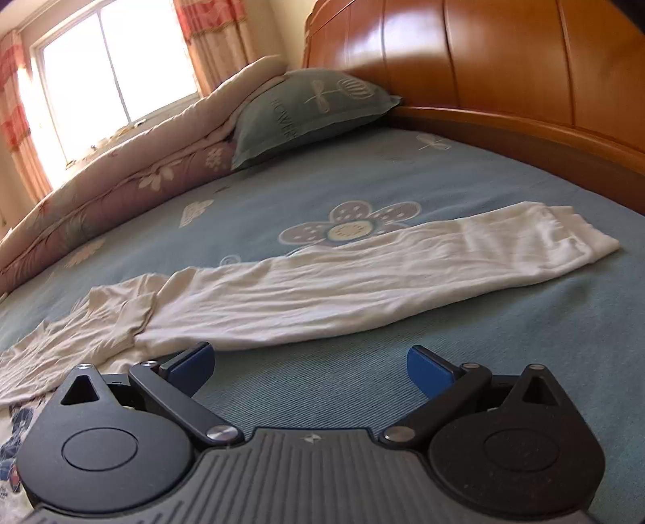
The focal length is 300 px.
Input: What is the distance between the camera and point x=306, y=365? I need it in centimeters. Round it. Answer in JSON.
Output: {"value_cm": 19}
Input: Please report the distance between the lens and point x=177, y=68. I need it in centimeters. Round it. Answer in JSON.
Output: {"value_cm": 186}
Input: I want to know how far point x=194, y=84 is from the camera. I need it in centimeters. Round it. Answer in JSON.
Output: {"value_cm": 197}
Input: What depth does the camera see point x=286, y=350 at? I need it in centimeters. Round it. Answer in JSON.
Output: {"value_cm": 20}
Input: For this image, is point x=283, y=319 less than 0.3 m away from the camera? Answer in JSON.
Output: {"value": true}
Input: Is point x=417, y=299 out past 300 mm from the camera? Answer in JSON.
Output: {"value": false}
